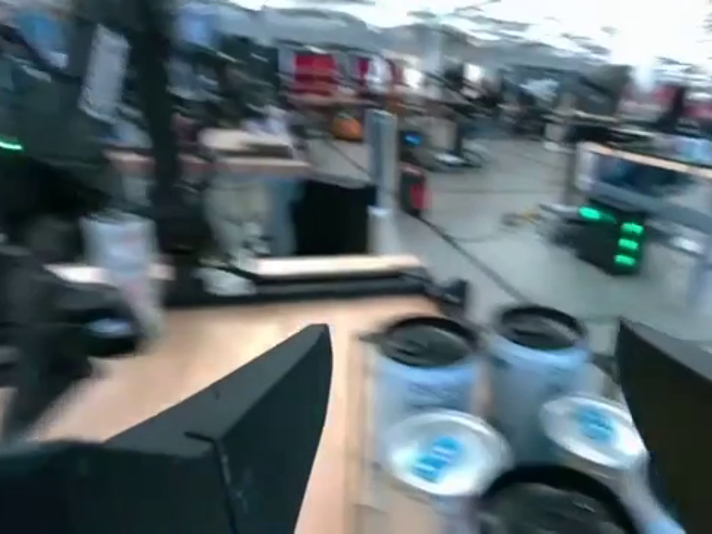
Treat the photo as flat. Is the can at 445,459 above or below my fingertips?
Below.
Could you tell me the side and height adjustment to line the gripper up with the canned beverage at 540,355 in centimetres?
Right by 4.8 cm; down by 7.7 cm.
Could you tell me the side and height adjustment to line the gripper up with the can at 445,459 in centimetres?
Left by 0.3 cm; down by 9.3 cm.
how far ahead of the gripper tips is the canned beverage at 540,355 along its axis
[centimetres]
12.7 cm.
